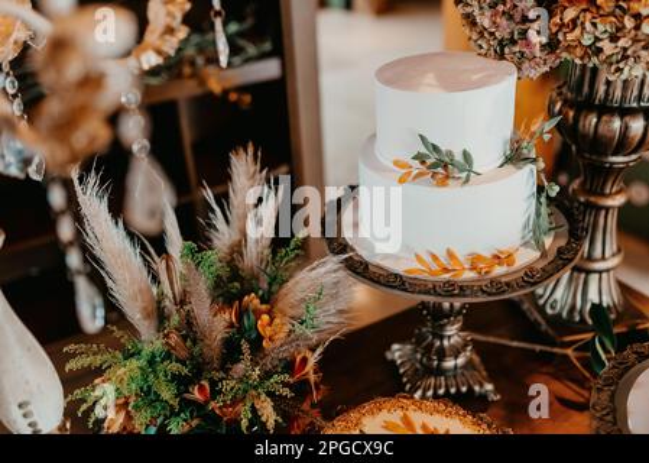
The dried floral arrangement at pixel <211, 320> is approximately 0.33 meters in width.
The width across the white wedding cake works out to 0.20 meters.
In reality, the silver cake stand at pixel <450, 303> is 0.30 meters wide.
The z-distance from the camera to the green foliage sprig at pixel <602, 337> is 1.24 meters.
